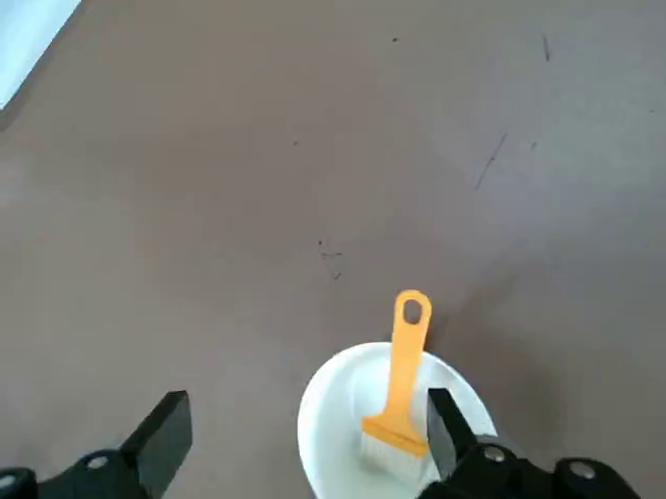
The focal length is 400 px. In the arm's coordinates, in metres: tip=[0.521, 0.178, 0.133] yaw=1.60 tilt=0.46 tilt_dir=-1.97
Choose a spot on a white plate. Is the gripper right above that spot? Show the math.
White plate: at (343, 416)
Going straight down, the gripper lands at: (382, 353)
Gap right in the picture ≈ -0.036 m
Gap up in the picture ≈ -0.049 m
Picture right, in the arm's axes = (cos(yaw), sin(yaw)) = (cos(1.60), sin(1.60)) = (-0.029, 1.000)
Picture up, in the arm's axes = (-sin(yaw), cos(yaw)) = (-1.000, -0.029)
Move = gap right × picture right + gap up × picture up = -0.036 × (-0.029, 1.000) + (-0.049) × (-1.000, -0.029) = (0.050, -0.035) m
Goal = tip + move = (0.521, 0.178) + (0.050, -0.035) = (0.571, 0.143) m
Length of the move = √(0.050² + (-0.035)²) = 0.061 m
Lined up (within 0.02 m)? 0.061 ≥ 0.02, so no
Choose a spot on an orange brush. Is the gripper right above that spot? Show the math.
Orange brush: at (401, 381)
Going straight down, the gripper lands at: (382, 353)
Gap right in the picture ≈ 0.008 m
Gap up in the picture ≈ -0.018 m
Picture right, in the arm's axes = (cos(yaw), sin(yaw)) = (cos(1.60), sin(1.60)) = (-0.029, 1.000)
Picture up, in the arm's axes = (-sin(yaw), cos(yaw)) = (-1.000, -0.029)
Move = gap right × picture right + gap up × picture up = 0.008 × (-0.029, 1.000) + (-0.018) × (-1.000, -0.029) = (0.018, 0.009) m
Goal = tip + move = (0.521, 0.178) + (0.018, 0.009) = (0.539, 0.187) m
Length of the move = √(0.018² + 0.009²) = 0.02012 m
Lined up (within 0.02 m)? 0.02012 ≥ 0.02, so no
